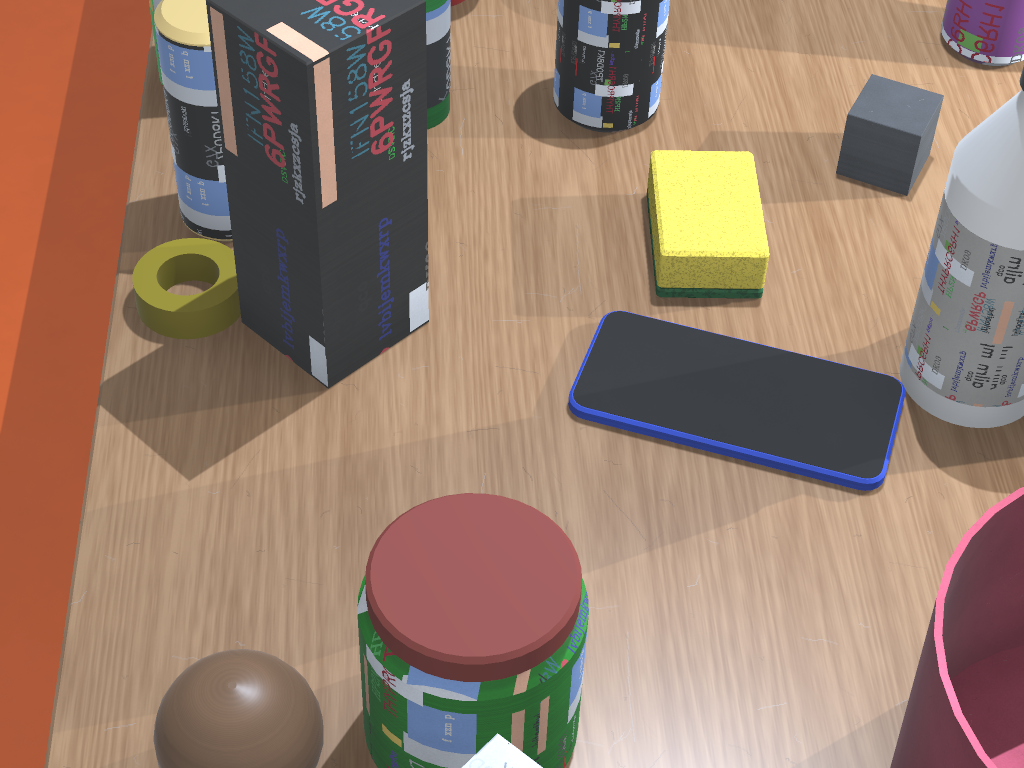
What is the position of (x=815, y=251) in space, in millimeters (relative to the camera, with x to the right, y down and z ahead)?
(165, -72, 979)

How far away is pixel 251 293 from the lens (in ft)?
2.961

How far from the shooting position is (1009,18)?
1.072 metres

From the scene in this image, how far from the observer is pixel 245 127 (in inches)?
32.31

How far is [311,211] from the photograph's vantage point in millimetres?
817

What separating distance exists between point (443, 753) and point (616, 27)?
0.455 metres

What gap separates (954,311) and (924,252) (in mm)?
139

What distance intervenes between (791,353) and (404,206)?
21.1 centimetres

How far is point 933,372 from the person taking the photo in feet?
2.885

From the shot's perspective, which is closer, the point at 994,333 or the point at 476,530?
the point at 476,530

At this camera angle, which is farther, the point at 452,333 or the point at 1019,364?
the point at 452,333

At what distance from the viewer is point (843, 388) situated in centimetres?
89.5

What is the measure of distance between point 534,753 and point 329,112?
0.944ft

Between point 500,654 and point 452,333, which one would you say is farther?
point 452,333

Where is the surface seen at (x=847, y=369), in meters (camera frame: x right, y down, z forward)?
(0.168, -0.007, 0.904)

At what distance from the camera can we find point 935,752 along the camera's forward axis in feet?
2.164

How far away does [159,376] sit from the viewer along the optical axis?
900 millimetres
